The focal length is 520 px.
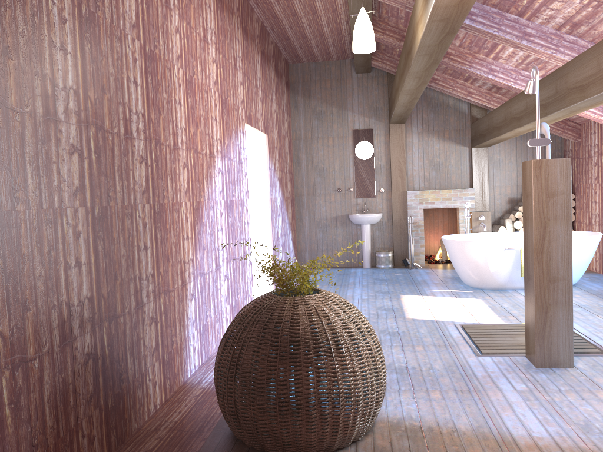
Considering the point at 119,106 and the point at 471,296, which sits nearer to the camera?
the point at 119,106

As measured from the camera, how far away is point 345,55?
8792 millimetres

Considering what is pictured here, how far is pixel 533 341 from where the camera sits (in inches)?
148

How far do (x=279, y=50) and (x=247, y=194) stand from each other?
11.4 ft

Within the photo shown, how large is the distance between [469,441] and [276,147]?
568 centimetres

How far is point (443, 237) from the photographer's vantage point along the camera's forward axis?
23.1 feet

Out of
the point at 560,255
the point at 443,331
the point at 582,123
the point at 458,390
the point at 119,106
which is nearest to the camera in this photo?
the point at 119,106

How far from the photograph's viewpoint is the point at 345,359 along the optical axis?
8.46 feet

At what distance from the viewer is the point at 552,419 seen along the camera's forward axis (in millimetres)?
2896

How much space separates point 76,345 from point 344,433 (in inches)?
53.7

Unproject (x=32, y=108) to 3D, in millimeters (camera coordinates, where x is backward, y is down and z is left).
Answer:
(-2163, -487, 1116)

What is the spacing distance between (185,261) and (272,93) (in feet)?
14.3

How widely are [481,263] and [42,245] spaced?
5.42 meters

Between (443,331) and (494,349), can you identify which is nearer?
(494,349)

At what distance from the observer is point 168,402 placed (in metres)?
3.39

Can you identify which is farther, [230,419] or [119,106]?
[119,106]

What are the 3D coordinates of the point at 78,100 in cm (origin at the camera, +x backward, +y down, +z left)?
(-251, -60, 107)

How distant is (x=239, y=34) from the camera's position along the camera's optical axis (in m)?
5.77

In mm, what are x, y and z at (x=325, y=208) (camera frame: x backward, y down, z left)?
(-9296, -320, -435)

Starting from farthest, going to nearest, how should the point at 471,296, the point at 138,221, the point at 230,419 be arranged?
the point at 471,296 > the point at 138,221 > the point at 230,419

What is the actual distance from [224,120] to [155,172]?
1808mm

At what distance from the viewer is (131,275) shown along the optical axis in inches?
118

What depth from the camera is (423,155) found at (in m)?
9.04
